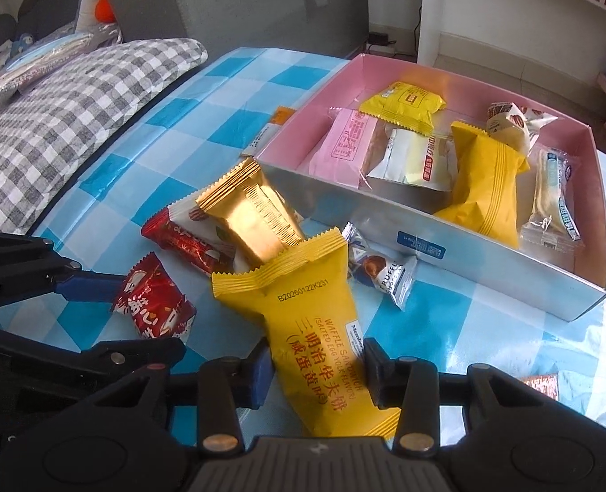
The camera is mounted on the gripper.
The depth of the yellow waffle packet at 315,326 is 5 inches.
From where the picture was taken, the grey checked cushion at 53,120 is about 12 inches away.
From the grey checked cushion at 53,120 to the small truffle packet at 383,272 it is 16 inches.
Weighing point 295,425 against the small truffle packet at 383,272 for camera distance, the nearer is point 295,425.
